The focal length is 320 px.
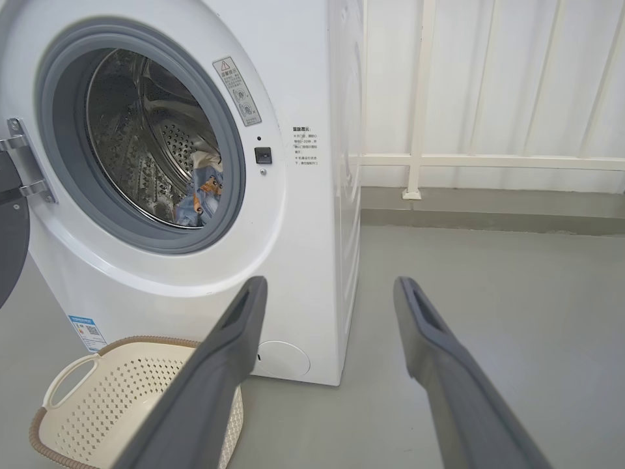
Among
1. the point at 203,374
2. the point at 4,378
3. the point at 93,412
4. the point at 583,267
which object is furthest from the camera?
the point at 583,267

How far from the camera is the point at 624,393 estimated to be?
0.524 metres

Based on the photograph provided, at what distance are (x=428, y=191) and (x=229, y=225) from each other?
916mm

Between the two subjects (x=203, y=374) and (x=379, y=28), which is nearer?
(x=203, y=374)

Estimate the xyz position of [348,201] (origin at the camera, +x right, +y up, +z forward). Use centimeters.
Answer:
(6.0, 5.6, 53.6)

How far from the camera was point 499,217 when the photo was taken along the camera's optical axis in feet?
3.374

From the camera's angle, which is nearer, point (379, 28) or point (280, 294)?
point (280, 294)

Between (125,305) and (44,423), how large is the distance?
0.200 metres

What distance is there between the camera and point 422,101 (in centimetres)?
96.5

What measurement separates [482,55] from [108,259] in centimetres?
109.4

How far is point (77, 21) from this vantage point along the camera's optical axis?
361 mm

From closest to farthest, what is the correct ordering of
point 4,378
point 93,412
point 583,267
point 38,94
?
point 38,94
point 93,412
point 4,378
point 583,267

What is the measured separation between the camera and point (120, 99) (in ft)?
2.066

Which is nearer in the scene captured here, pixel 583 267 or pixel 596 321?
pixel 596 321

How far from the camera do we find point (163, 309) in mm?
559

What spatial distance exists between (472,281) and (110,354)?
32.56 inches

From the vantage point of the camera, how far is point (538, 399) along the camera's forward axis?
53.6cm

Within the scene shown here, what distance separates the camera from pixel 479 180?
114.9 cm

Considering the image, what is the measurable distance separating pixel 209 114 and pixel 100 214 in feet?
0.887

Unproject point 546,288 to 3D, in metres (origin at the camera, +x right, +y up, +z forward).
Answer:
(0.592, -0.138, 0.787)

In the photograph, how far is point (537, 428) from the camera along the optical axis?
492 mm

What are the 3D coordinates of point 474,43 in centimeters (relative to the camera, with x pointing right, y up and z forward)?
(47.6, 56.2, 90.7)

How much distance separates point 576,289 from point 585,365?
0.861ft
